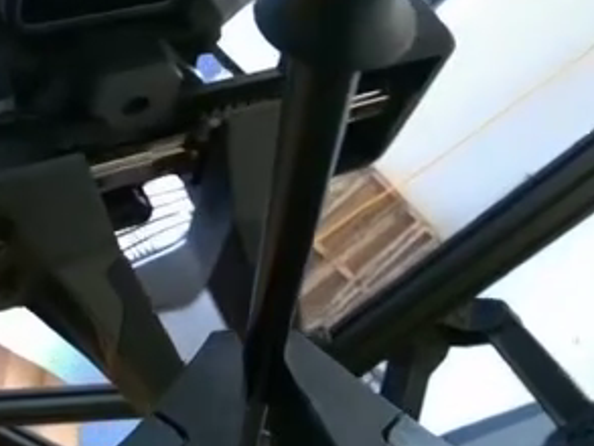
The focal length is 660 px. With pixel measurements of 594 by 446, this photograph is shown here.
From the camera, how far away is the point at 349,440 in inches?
2.70

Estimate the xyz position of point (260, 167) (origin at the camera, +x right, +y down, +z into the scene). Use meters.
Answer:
(-0.011, -0.015, 0.181)

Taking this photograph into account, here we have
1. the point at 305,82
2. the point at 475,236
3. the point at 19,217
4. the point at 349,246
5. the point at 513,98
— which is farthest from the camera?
the point at 349,246

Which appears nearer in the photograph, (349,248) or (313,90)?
(313,90)

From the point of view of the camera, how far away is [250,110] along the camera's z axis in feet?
0.60

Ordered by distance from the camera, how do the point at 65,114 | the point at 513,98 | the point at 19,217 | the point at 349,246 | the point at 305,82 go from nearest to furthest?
the point at 305,82, the point at 19,217, the point at 65,114, the point at 513,98, the point at 349,246

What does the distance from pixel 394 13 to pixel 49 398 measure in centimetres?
44.9

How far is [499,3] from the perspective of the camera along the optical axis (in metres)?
3.18

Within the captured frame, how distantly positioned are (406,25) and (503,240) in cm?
40.7

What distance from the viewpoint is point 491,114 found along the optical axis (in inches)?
128.97

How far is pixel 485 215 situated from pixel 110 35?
347mm

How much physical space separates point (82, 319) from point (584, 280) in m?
3.34

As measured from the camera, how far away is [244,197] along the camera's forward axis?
0.584 ft

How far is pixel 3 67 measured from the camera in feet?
0.53

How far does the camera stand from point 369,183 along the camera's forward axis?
11.647 ft

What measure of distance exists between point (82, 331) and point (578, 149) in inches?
14.94

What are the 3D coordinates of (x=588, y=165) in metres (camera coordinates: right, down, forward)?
(0.178, -0.035, 0.441)

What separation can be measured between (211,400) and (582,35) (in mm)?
3424

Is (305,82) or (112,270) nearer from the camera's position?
(305,82)

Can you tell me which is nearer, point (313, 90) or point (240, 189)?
point (313, 90)

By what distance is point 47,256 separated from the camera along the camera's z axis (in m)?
0.14

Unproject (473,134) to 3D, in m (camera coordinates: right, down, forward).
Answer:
(0.819, -0.416, 3.304)

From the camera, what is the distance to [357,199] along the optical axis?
11.790ft
